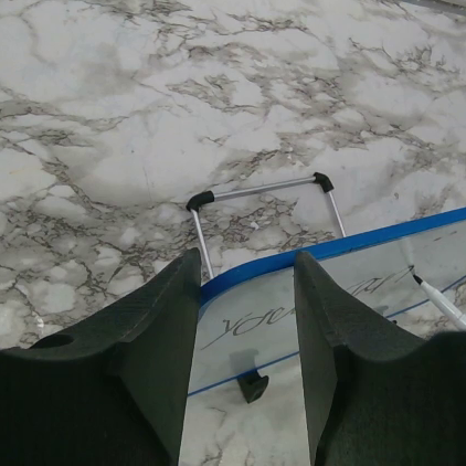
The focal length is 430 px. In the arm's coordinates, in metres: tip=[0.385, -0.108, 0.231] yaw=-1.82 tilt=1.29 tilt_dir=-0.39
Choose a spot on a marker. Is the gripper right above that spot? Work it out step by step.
Marker: at (442, 304)
Spot straight below the gripper: (246, 260)
Error right in the image ≈ 0.158 m
Error up in the image ≈ 0.006 m (as if seen from straight overhead; perspective puts the point's pixel below the landing spot)
Image right, in the arm's axes = (cos(yaw), sin(yaw)) = (cos(-1.82), sin(-1.82)) = (-0.247, -0.969)
Image up, in the arm's axes = (-sin(yaw), cos(yaw)) = (0.969, -0.247)
Move = error right × image right + error up × image up = 0.158 × (-0.247, -0.969) + 0.006 × (0.969, -0.247) = (-0.033, -0.155) m
Target = tip + move = (0.385, -0.108) + (-0.033, -0.155) = (0.352, -0.263) m
Distance to move = √((-0.033)² + (-0.155)²) = 0.158 m
Lined up (within 0.02 m)? 0.158 ≥ 0.02, so no
